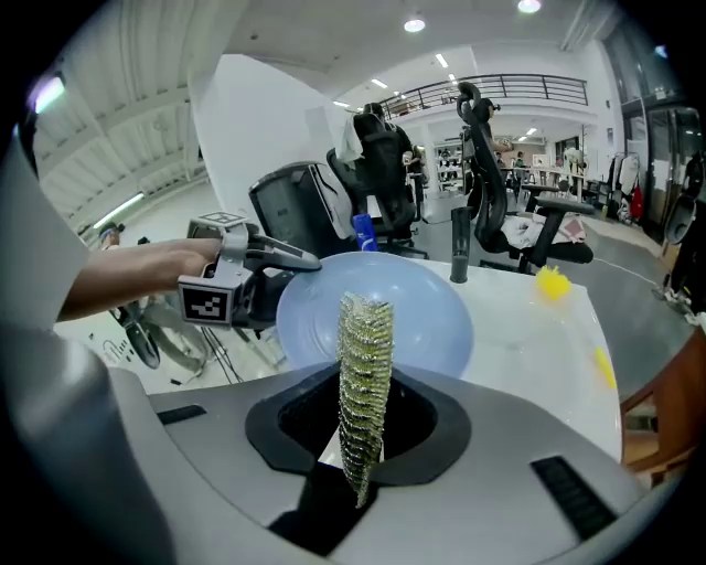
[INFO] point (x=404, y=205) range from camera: 109.1 cm
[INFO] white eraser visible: N
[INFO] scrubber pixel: (x=363, y=363)
